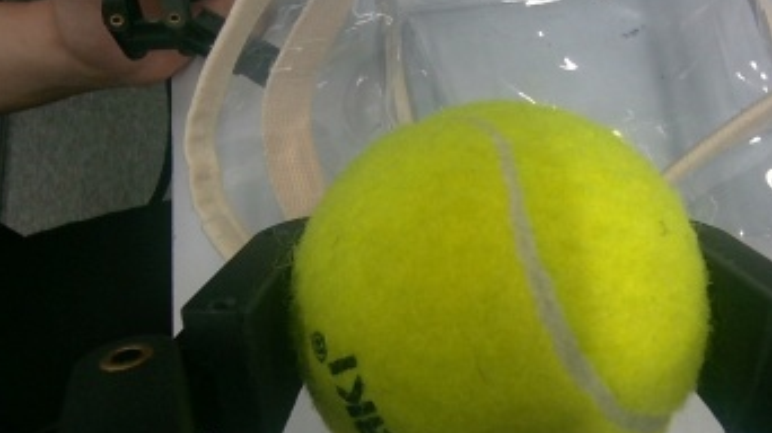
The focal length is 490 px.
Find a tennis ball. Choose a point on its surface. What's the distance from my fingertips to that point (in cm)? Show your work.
Where the fingertips would meet: at (489, 287), depth ≈ 11.2 cm
Tennis ball: at (499, 283), depth ≈ 6.3 cm
Forward = object depth - fingertip depth = 6.3 - 11.2 = -4.9 cm
Right of the fingertips ≈ -0.3 cm
Down from the fingertips ≈ -0.3 cm
Straight-line distance = √(forward² + right² + down²) = √((-4.9)² + (-0.3)² + (-0.3)²) = 4.9 cm
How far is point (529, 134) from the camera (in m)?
0.074
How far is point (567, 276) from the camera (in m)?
0.063
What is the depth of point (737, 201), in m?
0.286
